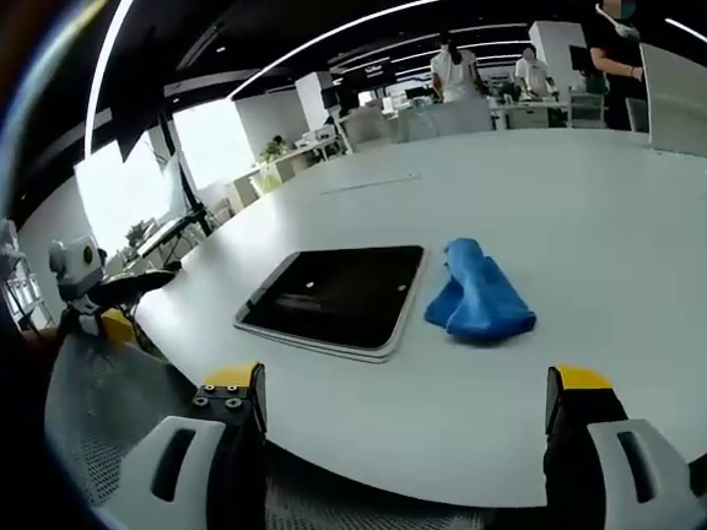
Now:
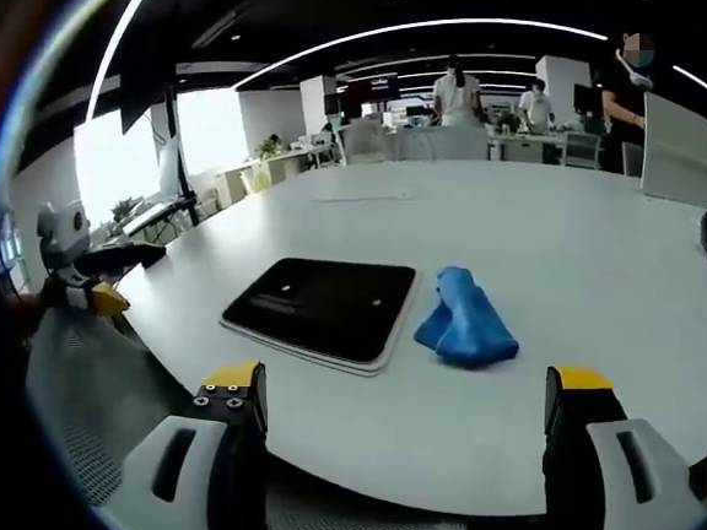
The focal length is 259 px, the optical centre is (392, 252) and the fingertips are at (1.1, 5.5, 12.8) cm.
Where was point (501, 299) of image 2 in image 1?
[513, 268]
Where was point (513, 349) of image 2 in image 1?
[530, 320]
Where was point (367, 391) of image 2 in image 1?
[377, 378]
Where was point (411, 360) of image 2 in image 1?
[423, 341]
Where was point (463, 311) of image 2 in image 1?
[473, 285]
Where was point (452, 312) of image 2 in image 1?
[463, 287]
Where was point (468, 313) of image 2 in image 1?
[478, 287]
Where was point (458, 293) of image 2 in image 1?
[466, 267]
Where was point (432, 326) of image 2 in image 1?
[442, 304]
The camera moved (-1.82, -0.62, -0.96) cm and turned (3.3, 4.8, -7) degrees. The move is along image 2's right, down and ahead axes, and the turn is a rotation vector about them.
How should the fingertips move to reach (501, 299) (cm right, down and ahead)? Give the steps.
Same point in image 1: (513, 268)
Lens distortion: too large to triangulate
Depth ≈ 26.1 cm
Right of the camera ≈ 11.8 cm
Down from the camera ≈ 5.1 cm
Offset = (right, down, depth) − fingertips = (11.8, 5.1, 26.1) − (1.1, 5.5, 12.8) = (10.7, -0.4, 13.3) cm
Would closing now pinch that exact spot? no
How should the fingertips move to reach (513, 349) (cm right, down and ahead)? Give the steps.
Same point in image 1: (530, 320)
Lens distortion: too large to triangulate
Depth ≈ 18.8 cm
Right of the camera ≈ 10.1 cm
Down from the camera ≈ 8.0 cm
Offset = (right, down, depth) − fingertips = (10.1, 8.0, 18.8) − (1.1, 5.5, 12.8) = (9.0, 2.5, 6.0) cm
Would closing now pinch that exact spot? no
